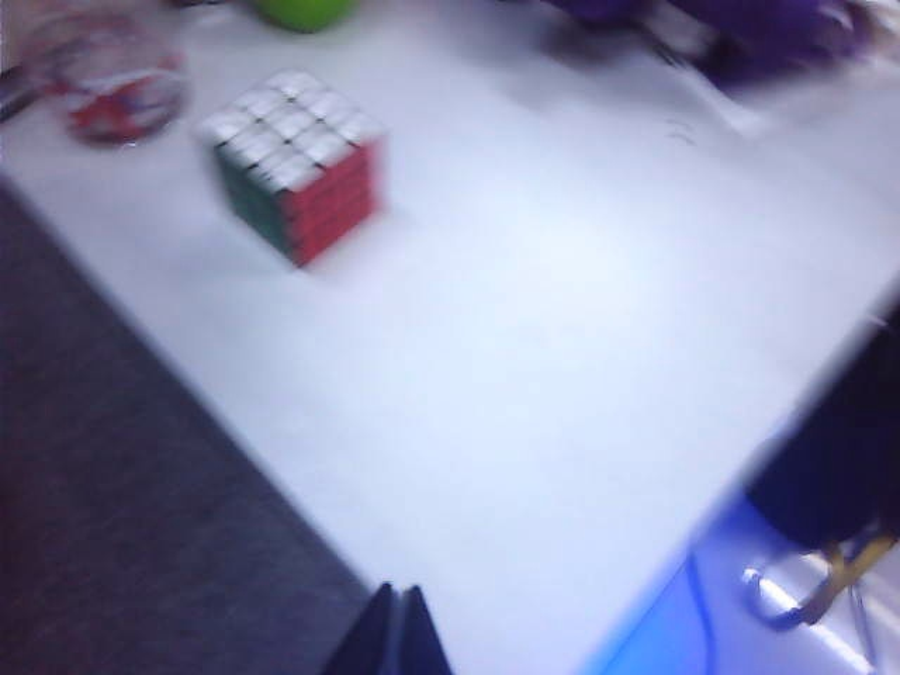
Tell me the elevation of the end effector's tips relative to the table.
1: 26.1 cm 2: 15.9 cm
2: 15.9 cm
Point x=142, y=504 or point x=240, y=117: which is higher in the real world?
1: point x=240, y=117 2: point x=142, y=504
1: point x=240, y=117
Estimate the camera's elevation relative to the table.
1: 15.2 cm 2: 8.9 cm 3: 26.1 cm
3: 26.1 cm
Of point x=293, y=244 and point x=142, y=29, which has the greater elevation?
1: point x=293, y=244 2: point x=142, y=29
2: point x=142, y=29
